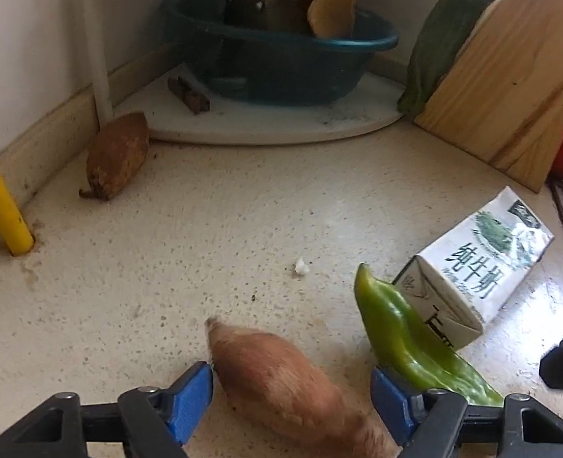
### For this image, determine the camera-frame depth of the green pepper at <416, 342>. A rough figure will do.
7 inches.

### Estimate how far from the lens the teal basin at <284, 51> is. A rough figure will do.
10 inches.

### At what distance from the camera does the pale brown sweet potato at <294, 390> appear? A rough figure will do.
5 inches.

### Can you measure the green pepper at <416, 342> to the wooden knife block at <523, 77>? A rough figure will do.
11 inches.

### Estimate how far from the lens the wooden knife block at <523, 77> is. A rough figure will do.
11 inches.

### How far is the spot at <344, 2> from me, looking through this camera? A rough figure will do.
9 inches.

